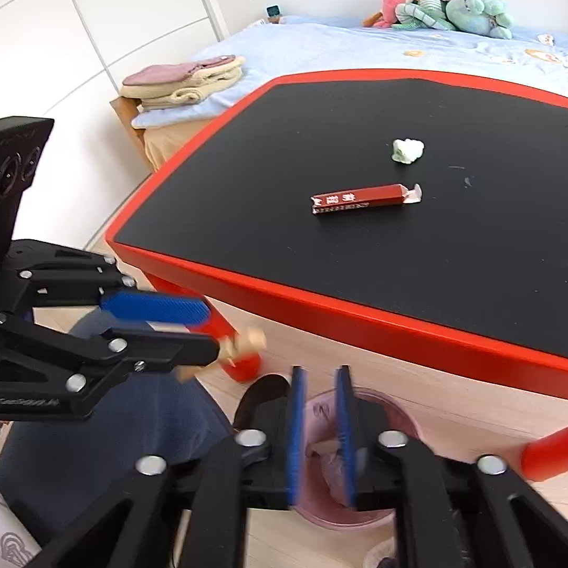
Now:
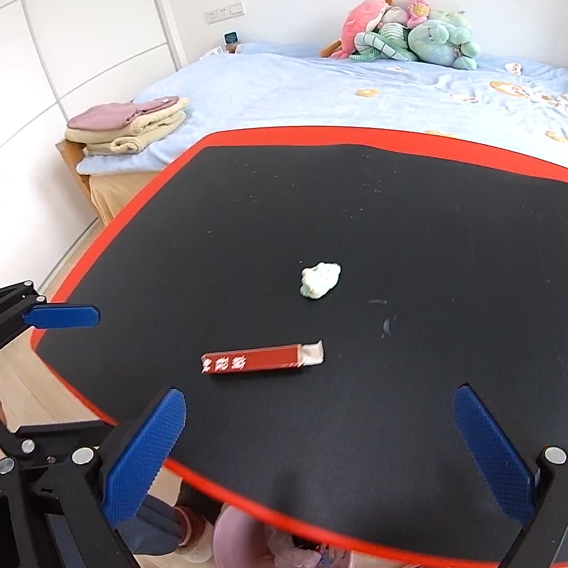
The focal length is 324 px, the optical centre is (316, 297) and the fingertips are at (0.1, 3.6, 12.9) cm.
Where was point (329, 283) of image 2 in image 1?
[416, 154]
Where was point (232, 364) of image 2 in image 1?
[343, 199]
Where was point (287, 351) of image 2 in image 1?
[393, 188]
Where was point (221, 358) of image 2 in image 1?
[331, 196]
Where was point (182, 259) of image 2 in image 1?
[273, 150]
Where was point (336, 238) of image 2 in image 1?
[414, 130]
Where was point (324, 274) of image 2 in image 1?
[411, 146]
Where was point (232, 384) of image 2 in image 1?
[340, 219]
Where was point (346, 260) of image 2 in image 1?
[426, 142]
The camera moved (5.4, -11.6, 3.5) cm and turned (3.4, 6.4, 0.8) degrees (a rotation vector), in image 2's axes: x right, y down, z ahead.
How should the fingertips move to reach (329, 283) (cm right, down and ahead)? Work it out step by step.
Match in image 1: (416, 154)
Lens distortion: too large to triangulate
Depth ≈ 27.4 cm
Right of the camera = (x − centre x) × depth ÷ focal length = (329 − 316) × 27.4 ÷ 324 = 1.1 cm
Down from the camera = (y − centre y) × depth ÷ focal length = (283 − 297) × 27.4 ÷ 324 = -1.2 cm
From the fingertips = (right, down, depth) − fingertips = (1.1, -1.2, 27.4) − (0.1, 3.6, 12.9) = (1.0, -4.8, 14.5) cm
Between the fingers? no
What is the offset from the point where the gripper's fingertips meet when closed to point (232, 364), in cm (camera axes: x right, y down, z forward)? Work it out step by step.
Match in image 1: (343, 199)
Lens distortion: small
With the camera's turn undone = (343, 199) rotated by (-3.4, -6.4, -0.8) degrees = (305, 220)
Shift in y = 220 − 364 = -144 px
Pixels from centre = 220 − 297 = -77 px
Depth = (focal length × move down − pixels from centre × move ahead) ÷ shift = (324 × (-11.6) − (-77) × 3.5) ÷ (-144) = (-3758.4 − (-269.5)) ÷ (-144) = -3488.9 ÷ (-144) = 24.2 cm
Right of the camera ≈ -6.5 cm
Down from the camera ≈ 5.2 cm
From the fingertips = (right, down, depth) − fingertips = (-6.5, 5.2, 24.2) − (0.1, 3.6, 12.9) = (-6.6, 1.6, 11.3) cm
Between the fingers? no
